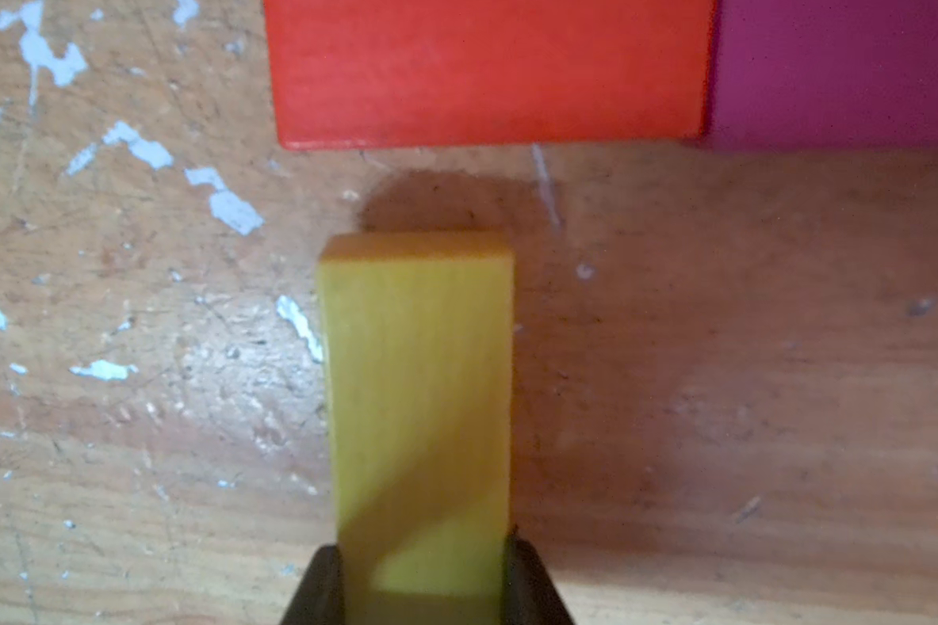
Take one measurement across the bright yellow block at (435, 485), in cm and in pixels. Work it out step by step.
Real size ~ 2.7 cm
Opposite edges: (335, 488), (508, 484)
Size in pixels = sqrt((508 - 335)**2 + (488 - 484)**2) = 173 px
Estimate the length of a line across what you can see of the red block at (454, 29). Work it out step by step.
Real size ~ 5.8 cm
Opposite edges: (269, 47), (714, 4)
Size in pixels = sqrt((714 - 269)**2 + (47 - 4)**2) = 447 px
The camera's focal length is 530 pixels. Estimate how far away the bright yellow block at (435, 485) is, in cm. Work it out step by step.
Distance from the camera = focal length * real size / size in pixels = 530 * 2.7 / 173 = 8.3 cm
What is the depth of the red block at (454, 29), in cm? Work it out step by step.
Distance from the camera = focal length * real size / size in pixels = 530 * 5.8 / 447 = 6.9 cm
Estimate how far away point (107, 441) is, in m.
0.12
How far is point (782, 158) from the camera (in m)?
0.08
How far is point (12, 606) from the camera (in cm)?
13.2
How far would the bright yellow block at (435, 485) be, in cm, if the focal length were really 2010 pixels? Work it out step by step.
Distance from the camera = focal length * real size / size in pixels = 2010 * 2.7 / 173 = 31.4 cm
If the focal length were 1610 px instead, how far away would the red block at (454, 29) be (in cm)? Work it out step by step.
Distance from the camera = focal length * real size / size in pixels = 1610 * 5.8 / 447 = 20.9 cm
